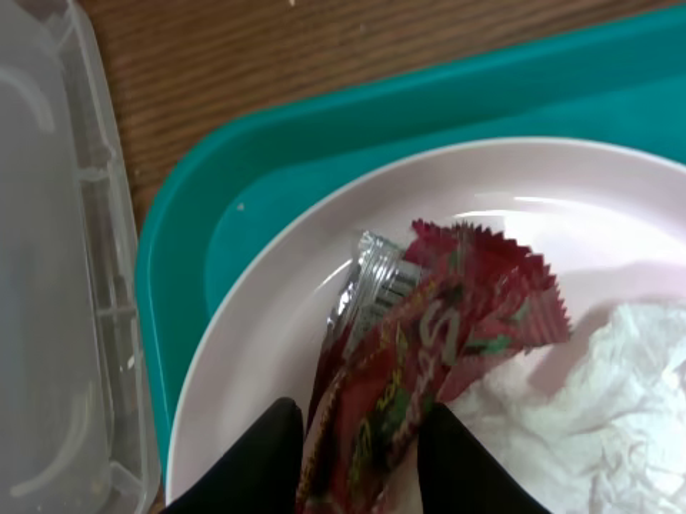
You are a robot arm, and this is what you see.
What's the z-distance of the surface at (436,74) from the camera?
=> I'd estimate 130 mm.
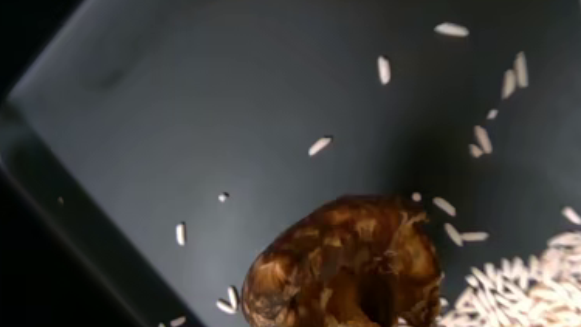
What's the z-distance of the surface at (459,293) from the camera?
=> I'd estimate 124 mm.
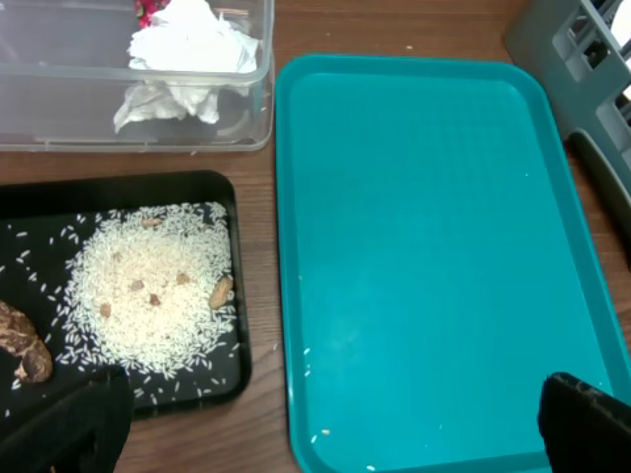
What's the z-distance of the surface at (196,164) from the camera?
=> I'd estimate 405 mm.
